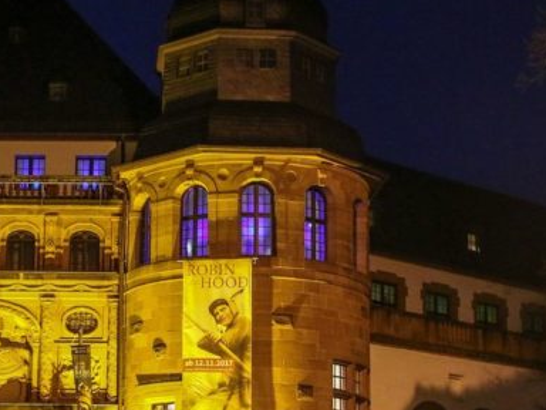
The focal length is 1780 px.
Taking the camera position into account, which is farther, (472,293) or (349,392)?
(472,293)

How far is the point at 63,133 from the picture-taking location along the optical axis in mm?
51704

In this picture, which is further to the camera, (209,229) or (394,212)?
(394,212)

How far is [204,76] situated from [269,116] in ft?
8.62

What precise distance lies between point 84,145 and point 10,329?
6.04 meters

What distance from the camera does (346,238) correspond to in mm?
48700

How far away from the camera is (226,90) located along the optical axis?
161 feet

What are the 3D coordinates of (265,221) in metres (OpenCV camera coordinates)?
(-0.21, 0.44, 47.57)

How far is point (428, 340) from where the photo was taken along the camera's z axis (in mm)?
56274

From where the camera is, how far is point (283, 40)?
49028 mm

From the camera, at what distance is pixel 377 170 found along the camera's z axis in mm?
50562

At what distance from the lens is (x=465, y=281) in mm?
60585

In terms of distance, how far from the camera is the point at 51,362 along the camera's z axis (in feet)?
161

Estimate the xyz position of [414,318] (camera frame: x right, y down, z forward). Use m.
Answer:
(4.44, 3.55, 56.09)

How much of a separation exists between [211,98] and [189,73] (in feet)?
4.12

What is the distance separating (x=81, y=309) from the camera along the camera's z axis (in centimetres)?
4946

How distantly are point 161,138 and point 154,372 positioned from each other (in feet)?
21.0

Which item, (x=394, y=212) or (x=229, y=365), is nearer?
(x=229, y=365)

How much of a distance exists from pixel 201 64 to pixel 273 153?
13.1ft

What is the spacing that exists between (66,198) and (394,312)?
1156 cm

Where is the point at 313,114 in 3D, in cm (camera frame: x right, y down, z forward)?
(111, -247, 4895)
